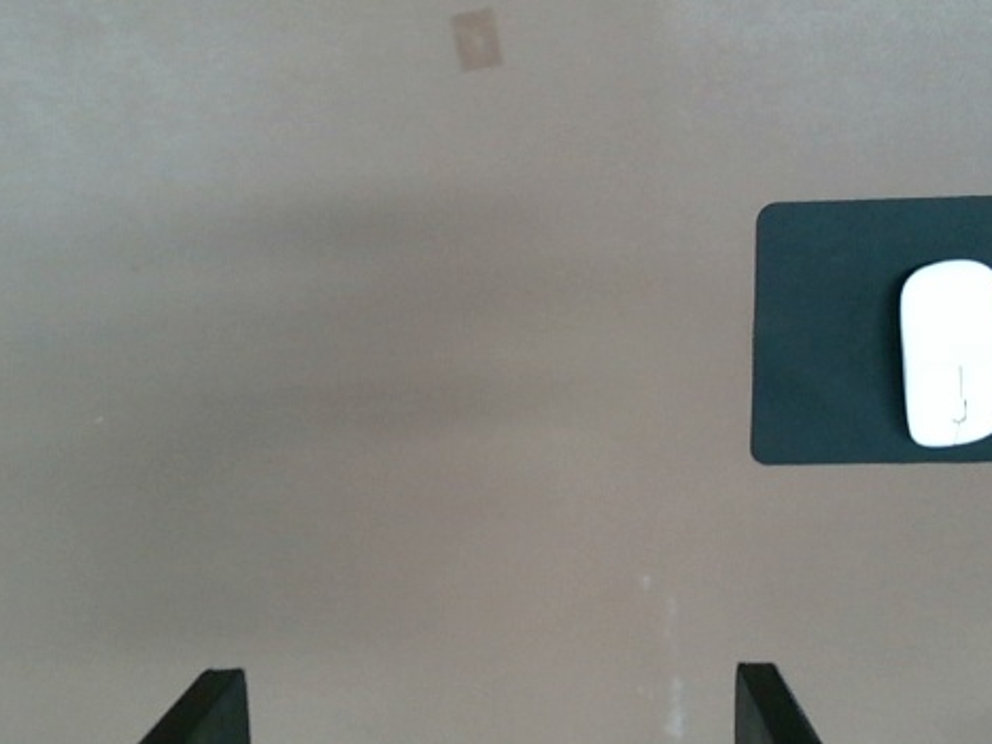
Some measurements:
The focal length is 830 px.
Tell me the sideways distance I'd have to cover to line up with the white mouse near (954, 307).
For the white mouse near (954, 307): 0.237 m to the right.
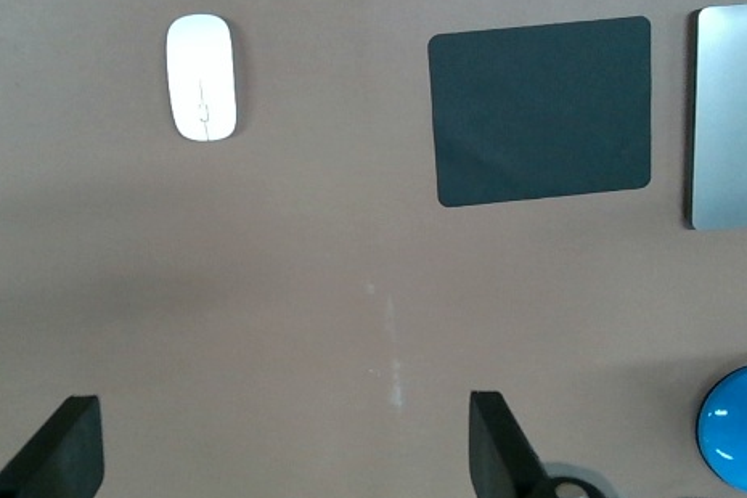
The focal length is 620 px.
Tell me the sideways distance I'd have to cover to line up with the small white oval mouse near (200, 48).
For the small white oval mouse near (200, 48): 0.105 m to the left.
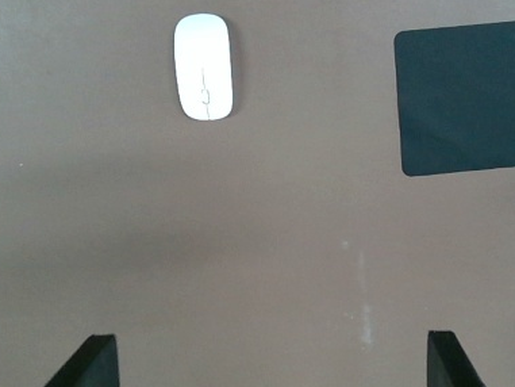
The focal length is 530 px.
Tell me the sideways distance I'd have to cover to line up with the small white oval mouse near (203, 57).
For the small white oval mouse near (203, 57): 0.103 m to the left.
